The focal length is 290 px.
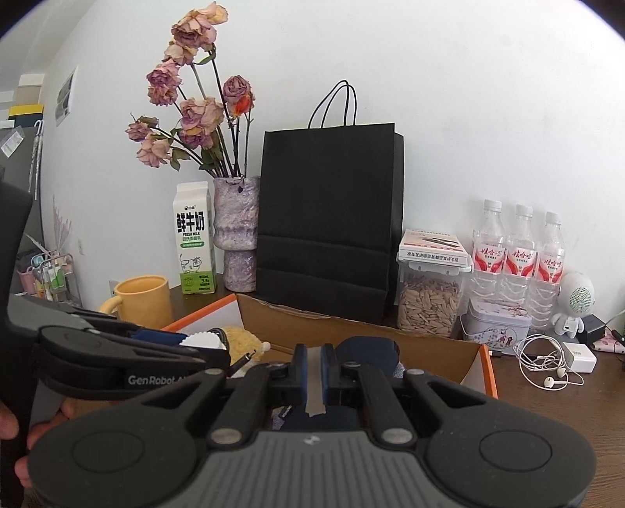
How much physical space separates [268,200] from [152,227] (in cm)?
58.0

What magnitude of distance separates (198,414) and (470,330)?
1.402 feet

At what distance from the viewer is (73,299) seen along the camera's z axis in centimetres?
140.4

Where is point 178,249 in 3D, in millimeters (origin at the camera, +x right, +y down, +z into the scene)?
(-276, -66, 550)

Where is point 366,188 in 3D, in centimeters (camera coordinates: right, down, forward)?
(8.2, -14.4, 42.9)

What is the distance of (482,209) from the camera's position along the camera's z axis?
0.447 meters

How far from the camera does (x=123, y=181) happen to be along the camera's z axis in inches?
35.23

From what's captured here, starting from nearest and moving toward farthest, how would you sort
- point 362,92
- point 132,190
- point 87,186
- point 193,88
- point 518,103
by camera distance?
1. point 518,103
2. point 362,92
3. point 193,88
4. point 132,190
5. point 87,186

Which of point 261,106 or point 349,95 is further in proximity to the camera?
point 261,106

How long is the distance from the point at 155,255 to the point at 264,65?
2.275ft

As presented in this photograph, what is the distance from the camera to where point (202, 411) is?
68 mm

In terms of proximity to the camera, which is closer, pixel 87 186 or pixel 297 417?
pixel 297 417

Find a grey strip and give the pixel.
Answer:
(315, 385)

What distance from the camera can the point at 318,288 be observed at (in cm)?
51.0

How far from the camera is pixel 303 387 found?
3.52 inches

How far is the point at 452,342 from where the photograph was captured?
0.285m

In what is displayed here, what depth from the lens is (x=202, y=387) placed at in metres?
0.077

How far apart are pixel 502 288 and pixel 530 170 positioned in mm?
226
